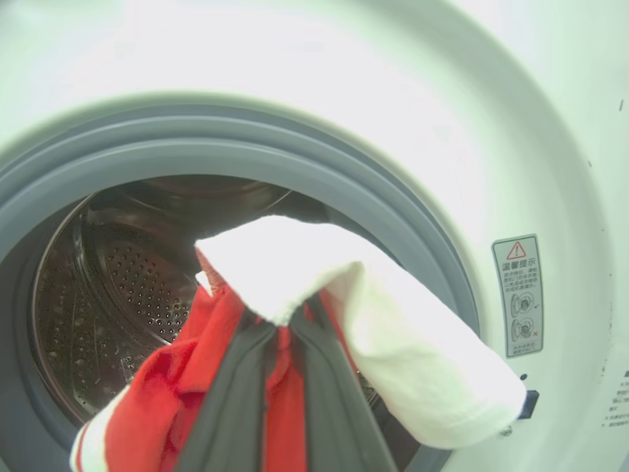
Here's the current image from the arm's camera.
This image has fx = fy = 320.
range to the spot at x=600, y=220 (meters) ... 0.171
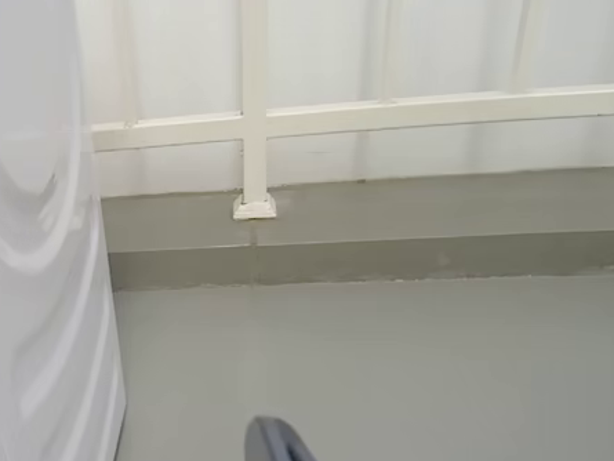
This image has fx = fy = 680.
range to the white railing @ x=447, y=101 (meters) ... 1.296
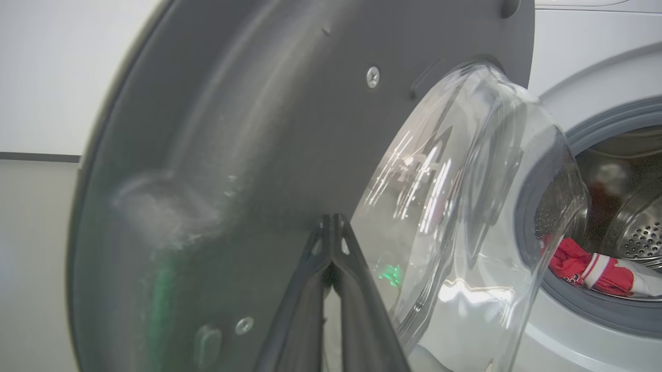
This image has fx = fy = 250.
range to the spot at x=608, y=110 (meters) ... 0.309
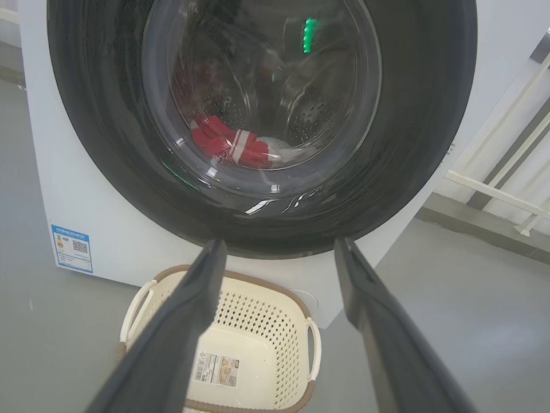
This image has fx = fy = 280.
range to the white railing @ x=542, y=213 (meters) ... 1.411
